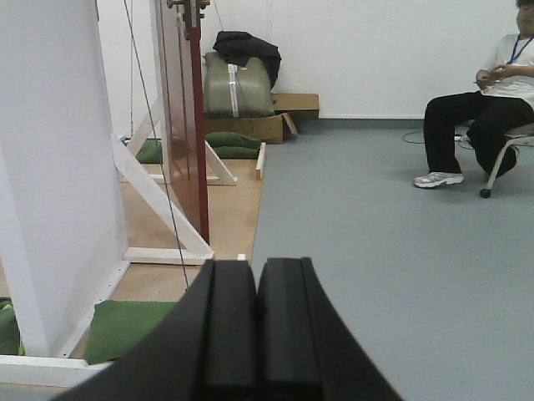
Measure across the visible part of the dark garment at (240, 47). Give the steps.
Physical size: about 60.6 cm
Endpoints: (218, 35), (278, 69)
Size in pixels = sqrt((278 - 218)^2 + (69 - 35)^2) = 69 px
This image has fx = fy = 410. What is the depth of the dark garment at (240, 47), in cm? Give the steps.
Depth = focal length * physical size / size in pixels = 410 * 60.6 / 69 = 360.1 cm
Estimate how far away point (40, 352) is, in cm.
120.0
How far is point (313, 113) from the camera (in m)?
3.751
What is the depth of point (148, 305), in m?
1.257
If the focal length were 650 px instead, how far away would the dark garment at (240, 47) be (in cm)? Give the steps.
Depth = focal length * physical size / size in pixels = 650 * 60.6 / 69 = 570.9 cm
